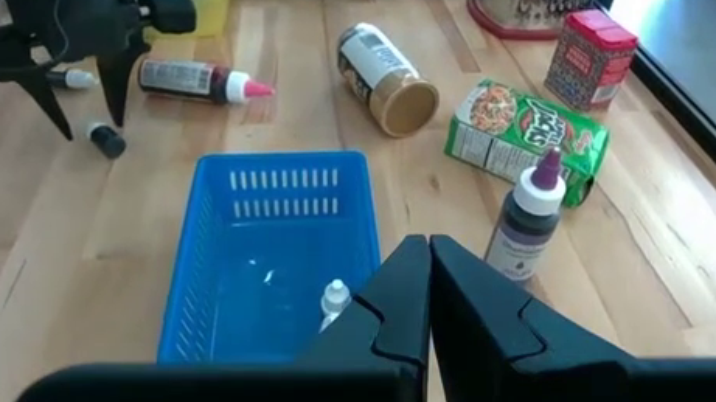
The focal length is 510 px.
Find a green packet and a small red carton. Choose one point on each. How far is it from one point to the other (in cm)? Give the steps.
Green packet: pixel (505, 126), depth ≈ 41.7 cm
Small red carton: pixel (595, 48), depth ≈ 47.3 cm
Difference in the image plane ≈ 12.6 cm
Depth difference = 47.3 - 41.7 = 5.6 cm
Total distance = √(difference in the image plane² + depth difference²) = √(12.6² + 5.6²) = 13.8 cm
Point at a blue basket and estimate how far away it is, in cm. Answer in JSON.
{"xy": [280, 214], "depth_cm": 37.1}
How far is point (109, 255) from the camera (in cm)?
34.1
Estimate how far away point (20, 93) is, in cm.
45.9
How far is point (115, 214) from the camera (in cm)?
36.7
